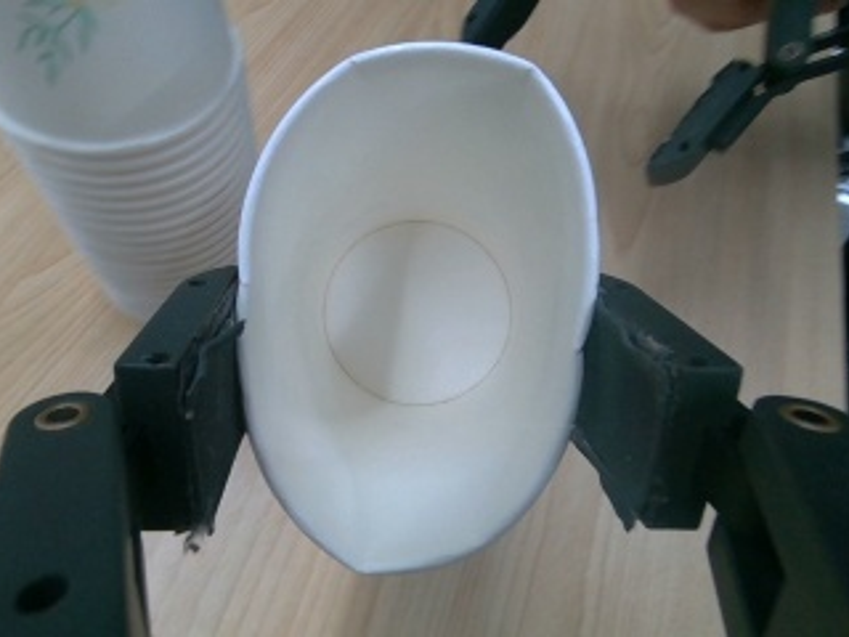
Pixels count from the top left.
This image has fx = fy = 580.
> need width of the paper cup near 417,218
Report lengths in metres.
That'd be about 0.059 metres.
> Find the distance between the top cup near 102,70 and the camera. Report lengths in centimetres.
It's roughly 13.1 centimetres from the lens.
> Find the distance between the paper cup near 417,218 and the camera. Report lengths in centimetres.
The camera is 13.5 centimetres from the paper cup near 417,218.
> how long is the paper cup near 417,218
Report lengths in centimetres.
Looks like 8.5 centimetres.
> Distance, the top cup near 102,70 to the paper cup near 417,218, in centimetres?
It comes to 8.0 centimetres.
